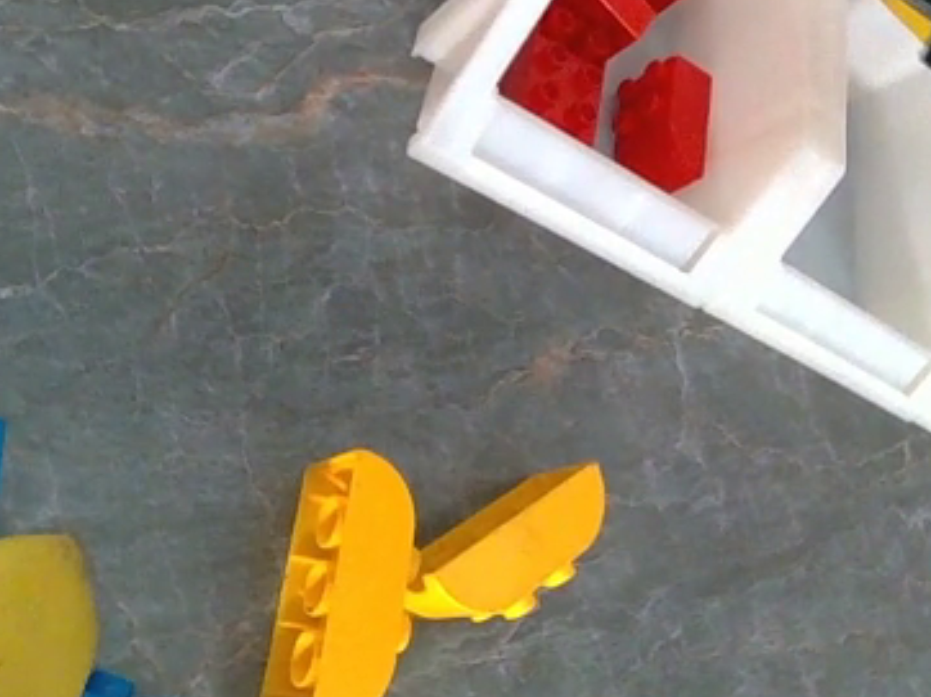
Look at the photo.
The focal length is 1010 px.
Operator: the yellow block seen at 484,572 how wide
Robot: 26 millimetres
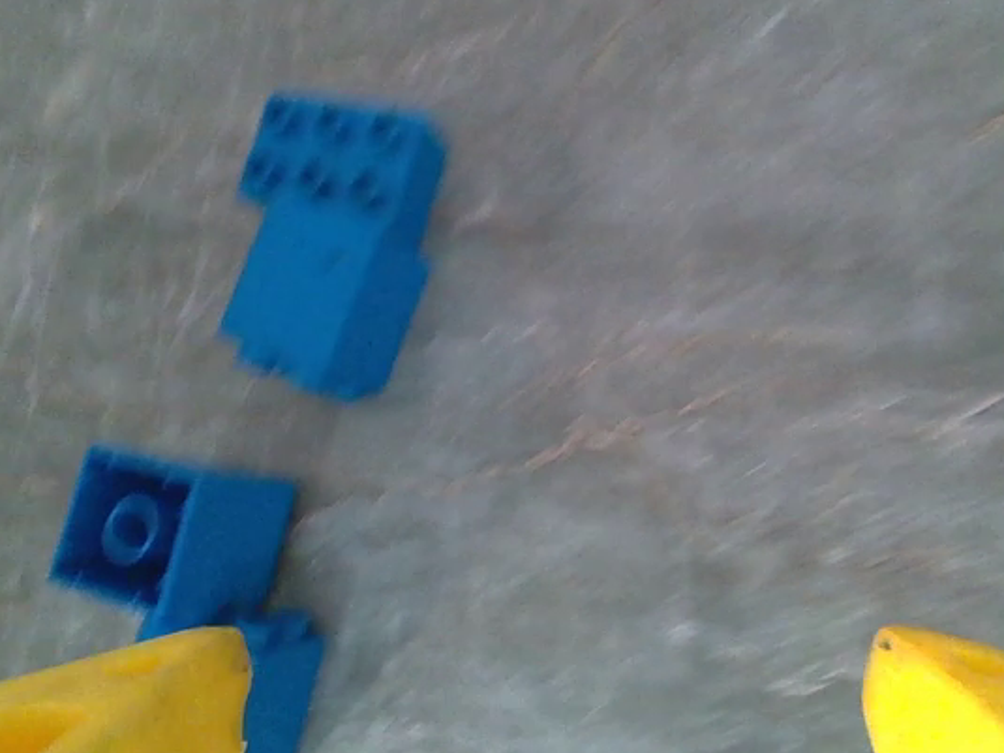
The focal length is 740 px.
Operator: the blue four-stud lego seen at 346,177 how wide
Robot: 41 millimetres
